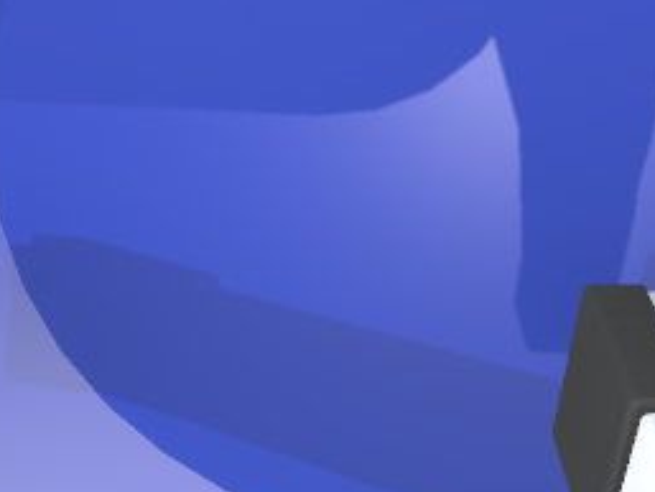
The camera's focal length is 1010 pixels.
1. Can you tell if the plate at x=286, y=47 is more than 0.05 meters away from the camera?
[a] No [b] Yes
b
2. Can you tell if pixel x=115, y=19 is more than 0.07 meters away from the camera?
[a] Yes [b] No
a
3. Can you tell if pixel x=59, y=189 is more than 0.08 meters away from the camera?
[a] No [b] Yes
b
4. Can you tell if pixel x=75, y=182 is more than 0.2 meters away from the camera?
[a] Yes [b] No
b
